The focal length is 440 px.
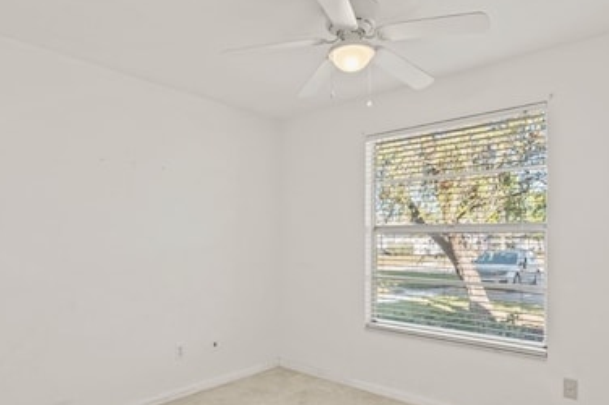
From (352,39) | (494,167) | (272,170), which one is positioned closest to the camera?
(352,39)

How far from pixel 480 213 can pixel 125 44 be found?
2.67 m

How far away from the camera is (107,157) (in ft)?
10.9

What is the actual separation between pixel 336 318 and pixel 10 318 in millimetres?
2479

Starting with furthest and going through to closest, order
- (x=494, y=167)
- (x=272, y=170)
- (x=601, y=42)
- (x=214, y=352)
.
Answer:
(x=272, y=170)
(x=214, y=352)
(x=494, y=167)
(x=601, y=42)

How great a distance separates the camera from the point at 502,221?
310 centimetres

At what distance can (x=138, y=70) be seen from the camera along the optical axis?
339cm

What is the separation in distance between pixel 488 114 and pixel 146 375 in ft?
10.6

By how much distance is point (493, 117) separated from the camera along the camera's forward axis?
10.4 feet

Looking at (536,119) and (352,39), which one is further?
(536,119)

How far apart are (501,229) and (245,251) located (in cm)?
229

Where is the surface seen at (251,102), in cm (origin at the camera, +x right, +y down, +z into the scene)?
(-46, -87, 412)

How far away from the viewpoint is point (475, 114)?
3247 millimetres

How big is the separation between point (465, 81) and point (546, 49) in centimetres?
56

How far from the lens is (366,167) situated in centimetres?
392

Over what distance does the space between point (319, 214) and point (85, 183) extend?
6.55ft

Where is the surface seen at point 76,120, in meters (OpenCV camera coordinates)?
(-1.56, -0.54, 3.17)

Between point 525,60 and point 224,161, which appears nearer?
point 525,60

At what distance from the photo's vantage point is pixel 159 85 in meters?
3.66

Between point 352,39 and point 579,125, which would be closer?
point 352,39

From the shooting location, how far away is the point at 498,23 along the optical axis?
2.62 m

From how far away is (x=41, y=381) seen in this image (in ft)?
9.32

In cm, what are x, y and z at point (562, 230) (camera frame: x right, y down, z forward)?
(166, 19, 278)
